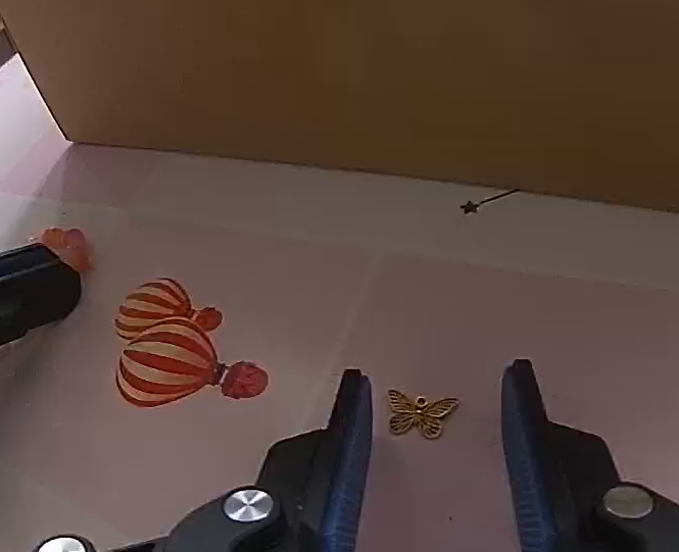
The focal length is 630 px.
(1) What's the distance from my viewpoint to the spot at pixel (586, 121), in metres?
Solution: 0.137 metres.
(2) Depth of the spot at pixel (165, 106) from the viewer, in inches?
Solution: 8.0 inches.
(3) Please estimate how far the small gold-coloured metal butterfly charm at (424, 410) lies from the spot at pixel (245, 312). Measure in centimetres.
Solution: 5.8 centimetres.
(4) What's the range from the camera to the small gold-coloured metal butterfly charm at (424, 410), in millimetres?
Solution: 133 millimetres.
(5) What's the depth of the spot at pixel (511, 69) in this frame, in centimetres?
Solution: 13.5 centimetres.
